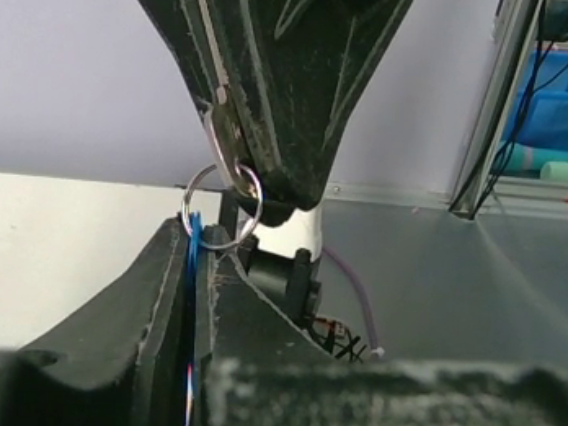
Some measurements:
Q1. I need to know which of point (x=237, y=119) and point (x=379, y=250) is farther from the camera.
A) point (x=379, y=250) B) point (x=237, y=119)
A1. A

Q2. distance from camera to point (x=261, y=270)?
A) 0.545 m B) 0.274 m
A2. A

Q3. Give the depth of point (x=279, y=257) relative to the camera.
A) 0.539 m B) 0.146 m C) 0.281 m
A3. A

